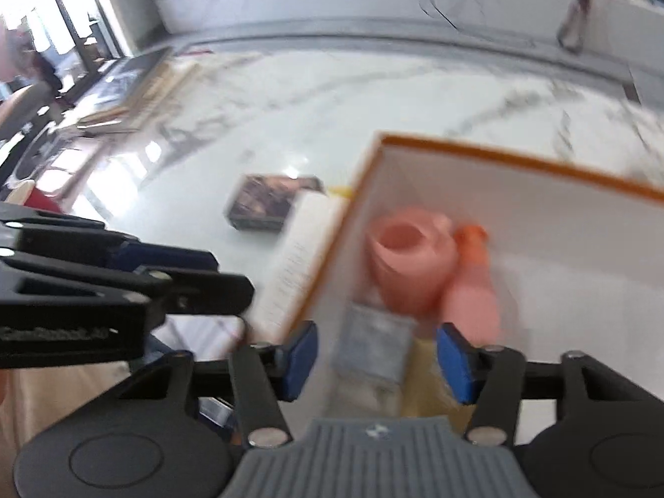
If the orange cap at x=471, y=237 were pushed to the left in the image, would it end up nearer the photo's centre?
Yes.
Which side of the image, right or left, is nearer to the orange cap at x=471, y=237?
Right.
